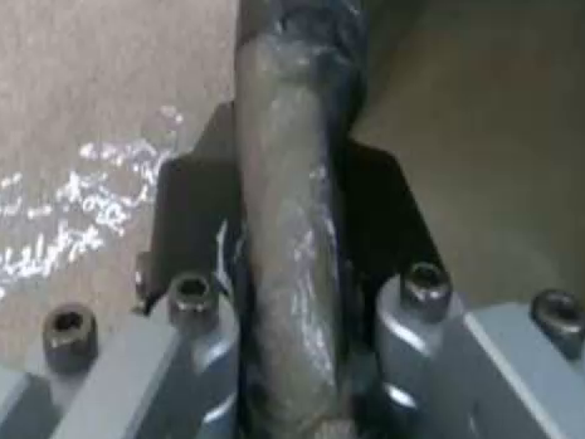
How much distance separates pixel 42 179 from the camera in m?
0.309

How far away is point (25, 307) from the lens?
0.290 meters

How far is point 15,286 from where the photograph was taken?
0.291m

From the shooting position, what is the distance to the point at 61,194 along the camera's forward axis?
0.310 metres

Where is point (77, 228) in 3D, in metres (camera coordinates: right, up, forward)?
(-0.111, -0.004, 0.307)

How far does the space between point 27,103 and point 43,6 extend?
50mm

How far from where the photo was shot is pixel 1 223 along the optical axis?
0.297m

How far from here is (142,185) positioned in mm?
324

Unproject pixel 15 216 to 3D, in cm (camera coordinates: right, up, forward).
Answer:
(-14.1, 0.0, 30.0)

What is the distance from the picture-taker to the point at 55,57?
13.01 inches

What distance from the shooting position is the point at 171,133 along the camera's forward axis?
13.21 inches

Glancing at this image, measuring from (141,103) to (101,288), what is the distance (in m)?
0.083

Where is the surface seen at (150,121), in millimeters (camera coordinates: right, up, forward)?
(-79, 41, 335)

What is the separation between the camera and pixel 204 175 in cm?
12.2
